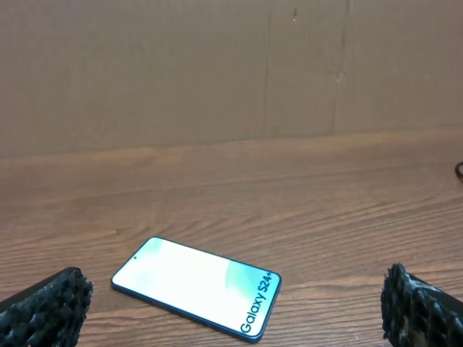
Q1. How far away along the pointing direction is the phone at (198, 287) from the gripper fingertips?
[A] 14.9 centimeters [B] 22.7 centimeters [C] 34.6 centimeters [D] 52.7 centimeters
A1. [A]

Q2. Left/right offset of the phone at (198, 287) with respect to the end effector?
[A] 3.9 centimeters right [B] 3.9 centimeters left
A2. [B]

